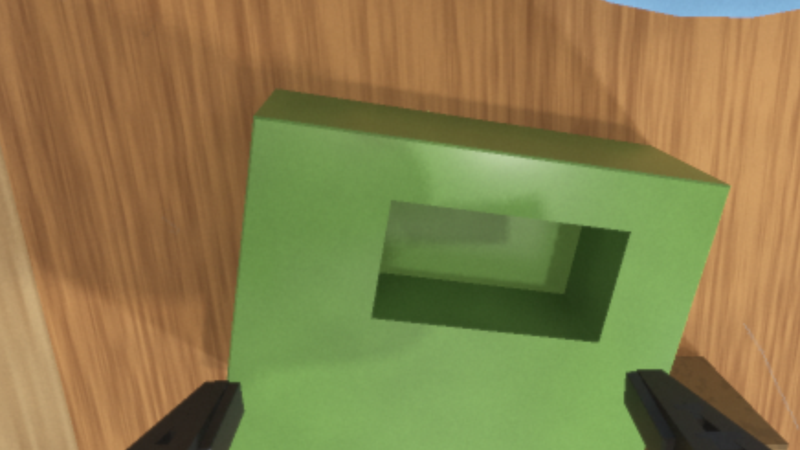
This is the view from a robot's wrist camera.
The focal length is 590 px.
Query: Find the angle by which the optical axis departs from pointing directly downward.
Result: Around 22°
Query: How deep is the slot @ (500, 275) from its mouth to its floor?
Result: Around 2 cm
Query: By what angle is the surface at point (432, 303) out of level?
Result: Around 90°
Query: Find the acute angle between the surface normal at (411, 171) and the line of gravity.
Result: Around 0°
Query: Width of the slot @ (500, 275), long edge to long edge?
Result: Around 3 cm
